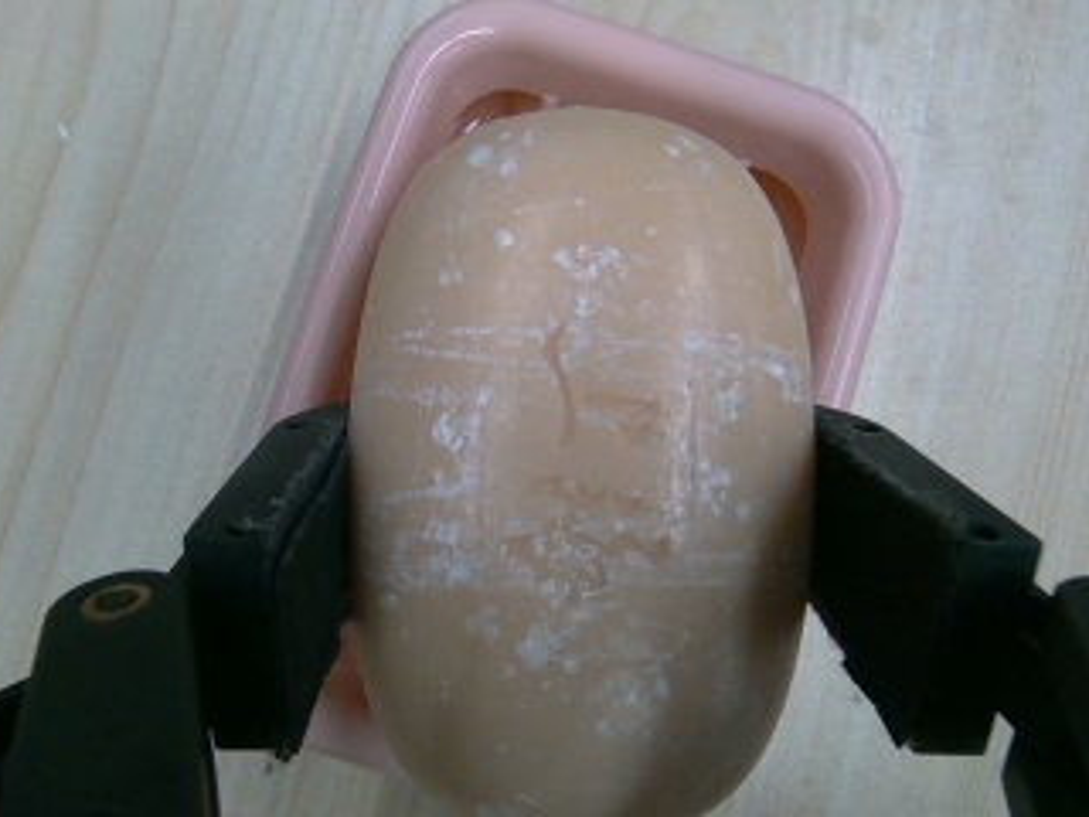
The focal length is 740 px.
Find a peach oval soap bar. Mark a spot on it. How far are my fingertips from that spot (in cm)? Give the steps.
Where the fingertips would meet: at (574, 451), depth ≈ 11.2 cm
Peach oval soap bar: at (583, 399), depth ≈ 7.3 cm
Ahead = object depth - fingertip depth = 7.3 - 11.2 = -3.9 cm
Right of the fingertips ≈ -0.3 cm
Down from the fingertips ≈ -0.7 cm
Total distance = √(ahead² + right² + down²) = √((-3.9)² + (-0.3)² + (-0.7)²) = 4.0 cm
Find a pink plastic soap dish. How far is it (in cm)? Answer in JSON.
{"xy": [505, 59], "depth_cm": 12.2}
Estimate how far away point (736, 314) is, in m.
0.08
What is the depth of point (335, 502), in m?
0.08
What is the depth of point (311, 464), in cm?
7.8
